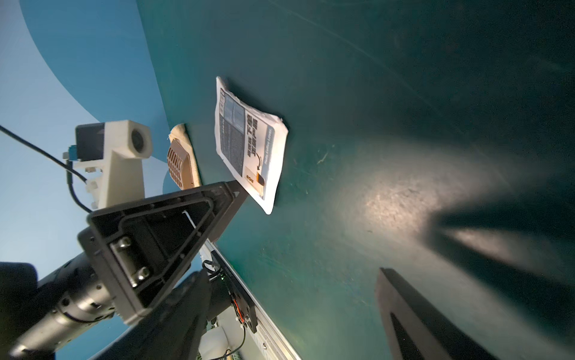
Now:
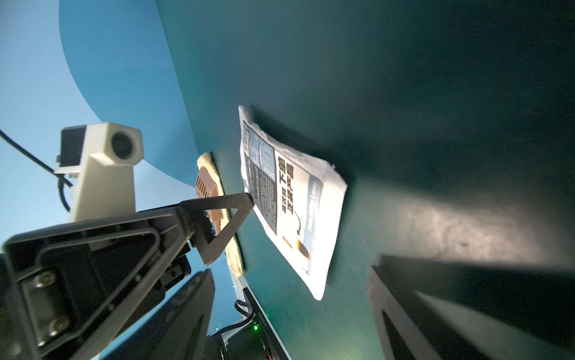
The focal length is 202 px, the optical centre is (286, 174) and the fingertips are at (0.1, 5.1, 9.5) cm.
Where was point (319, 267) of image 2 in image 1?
[270, 191]
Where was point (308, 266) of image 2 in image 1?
[263, 192]
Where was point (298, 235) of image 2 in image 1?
[257, 170]
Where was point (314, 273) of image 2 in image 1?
[267, 196]
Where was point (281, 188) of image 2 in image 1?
[248, 138]
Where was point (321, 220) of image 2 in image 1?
[273, 155]
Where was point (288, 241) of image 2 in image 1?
[250, 178]
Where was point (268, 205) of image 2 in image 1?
[236, 154]
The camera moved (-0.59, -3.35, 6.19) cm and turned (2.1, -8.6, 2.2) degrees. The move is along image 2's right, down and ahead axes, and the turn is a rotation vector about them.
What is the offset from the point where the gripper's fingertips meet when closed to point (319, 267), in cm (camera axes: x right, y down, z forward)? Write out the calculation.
Same point in image 1: (270, 191)
Lens distortion: small, but non-square pixels can throw off triangulation
Estimated depth: about 12.7 cm
Right of the camera: about 2.1 cm
Down from the camera: about 5.5 cm
From the fingertips = (right, down, depth) - fingertips = (2.1, 5.5, 12.7) - (0.1, 5.1, 9.5) = (2.0, 0.4, 3.2) cm
Between the fingers? no
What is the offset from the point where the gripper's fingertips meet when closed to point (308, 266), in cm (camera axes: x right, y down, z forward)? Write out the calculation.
Same point in image 1: (263, 192)
Lens distortion: small
Corrected for the turn = (263, 192) rotated by (-2.1, 8.6, -2.2) degrees = (294, 200)
Disparity in y = 200 - 266 = -66 px
Pixels from centre = 200 - 174 = 26 px
Depth = (focal length * move down - pixels from centre * move ahead) / disparity = (202 * (-3.35) - 26 * 6.19) / (-66) = (-676.7 - 160.94) / (-66) = -837.64 / (-66) = 12.7 cm
Right of the camera: about 1.4 cm
Down from the camera: about 5.4 cm
From the fingertips = (right, down, depth) - fingertips = (1.4, 5.4, 12.7) - (0.1, 5.1, 9.5) = (1.3, 0.3, 3.2) cm
Between the fingers? no
